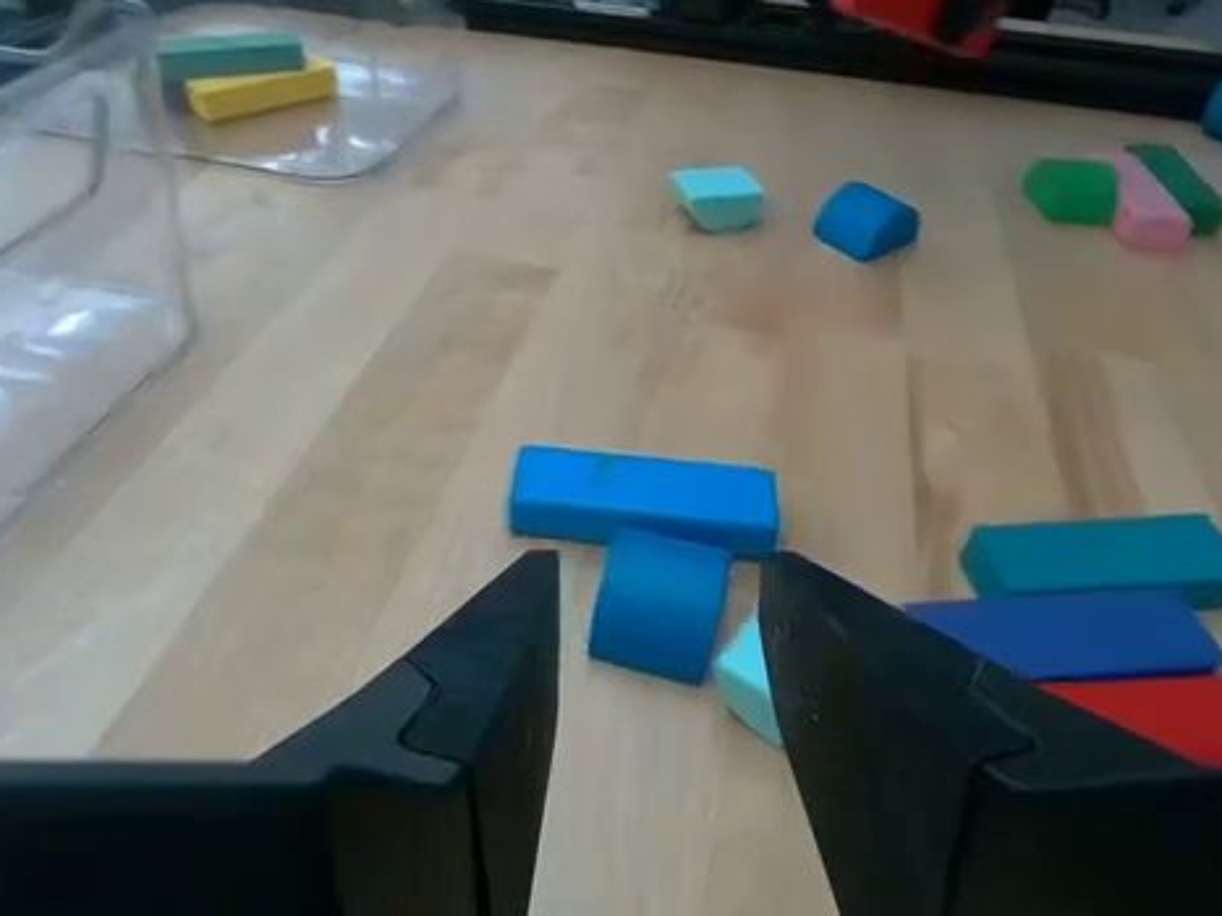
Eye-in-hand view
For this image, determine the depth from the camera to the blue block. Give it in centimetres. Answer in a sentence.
The depth is 20.6 centimeters.

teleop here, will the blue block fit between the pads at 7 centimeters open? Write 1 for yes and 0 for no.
1

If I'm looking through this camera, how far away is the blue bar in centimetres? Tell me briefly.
Depth: 23.7 centimeters.

